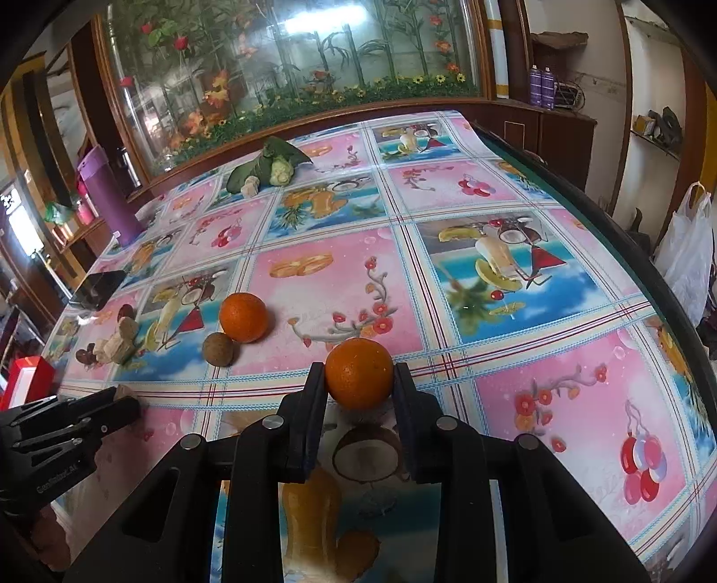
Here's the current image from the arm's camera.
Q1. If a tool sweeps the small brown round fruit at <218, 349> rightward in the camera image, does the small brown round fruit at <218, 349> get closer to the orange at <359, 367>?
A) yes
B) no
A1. A

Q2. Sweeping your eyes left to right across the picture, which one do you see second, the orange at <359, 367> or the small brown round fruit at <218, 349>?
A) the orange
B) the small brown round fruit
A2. A

